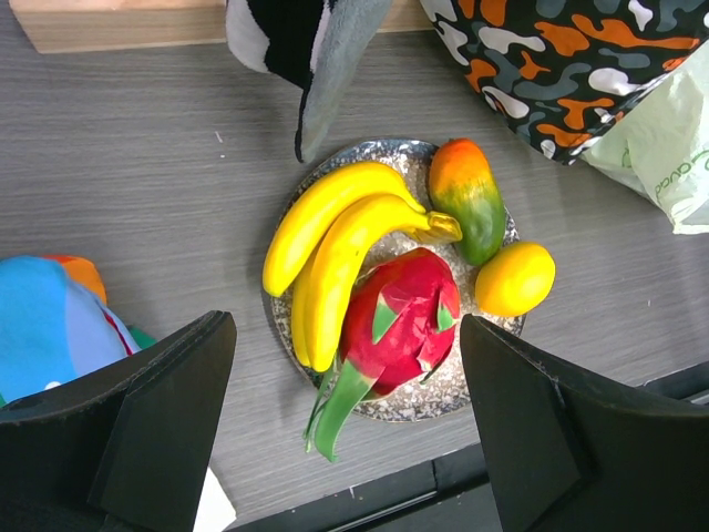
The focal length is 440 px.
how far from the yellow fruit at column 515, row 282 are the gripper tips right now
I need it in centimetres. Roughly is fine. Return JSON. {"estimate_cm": 29}
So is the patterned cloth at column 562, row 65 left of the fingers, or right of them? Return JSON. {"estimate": "right"}
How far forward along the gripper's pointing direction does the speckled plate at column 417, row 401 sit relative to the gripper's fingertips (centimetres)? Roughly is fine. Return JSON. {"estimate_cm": 8}
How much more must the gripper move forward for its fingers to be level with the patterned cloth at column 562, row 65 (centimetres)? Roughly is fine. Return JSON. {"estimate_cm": 26}
